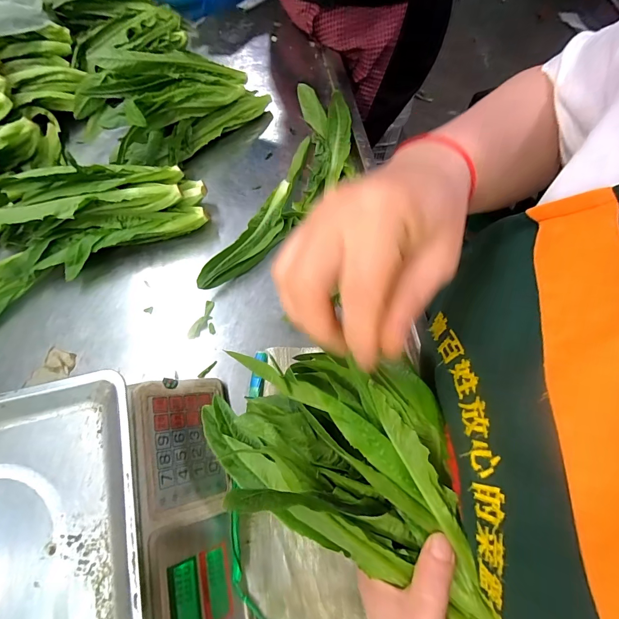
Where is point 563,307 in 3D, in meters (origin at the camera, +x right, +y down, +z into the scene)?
(0.126, -0.001, 0.177)

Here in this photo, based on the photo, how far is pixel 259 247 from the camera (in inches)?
18.84

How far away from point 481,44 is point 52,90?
6.863ft

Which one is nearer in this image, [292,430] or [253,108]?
[292,430]

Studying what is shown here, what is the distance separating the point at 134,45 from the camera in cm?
58.0

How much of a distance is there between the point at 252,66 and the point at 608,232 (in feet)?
2.146

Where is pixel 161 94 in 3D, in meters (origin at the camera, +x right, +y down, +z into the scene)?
(-0.209, -0.301, 0.483)

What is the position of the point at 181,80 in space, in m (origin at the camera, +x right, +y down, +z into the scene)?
(-0.186, -0.330, 0.496)

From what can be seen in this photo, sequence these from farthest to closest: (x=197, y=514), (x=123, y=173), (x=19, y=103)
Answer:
(x=19, y=103), (x=123, y=173), (x=197, y=514)

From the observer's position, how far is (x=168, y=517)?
30.0 centimetres

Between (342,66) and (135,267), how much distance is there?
507 mm

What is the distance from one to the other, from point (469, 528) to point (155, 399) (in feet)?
0.916

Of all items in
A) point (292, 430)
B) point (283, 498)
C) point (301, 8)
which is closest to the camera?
point (283, 498)

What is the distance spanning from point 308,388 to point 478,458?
0.106 meters

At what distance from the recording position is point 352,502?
0.234m

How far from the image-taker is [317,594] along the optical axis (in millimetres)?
337

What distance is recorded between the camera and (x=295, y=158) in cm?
54.1

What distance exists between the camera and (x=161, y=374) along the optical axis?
0.420 metres

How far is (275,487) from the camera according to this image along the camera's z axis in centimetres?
26.5

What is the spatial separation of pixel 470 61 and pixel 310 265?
85.14 inches

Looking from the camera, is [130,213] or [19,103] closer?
[130,213]

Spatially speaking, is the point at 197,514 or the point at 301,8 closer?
the point at 197,514

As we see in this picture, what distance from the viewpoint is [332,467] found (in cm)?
24.9
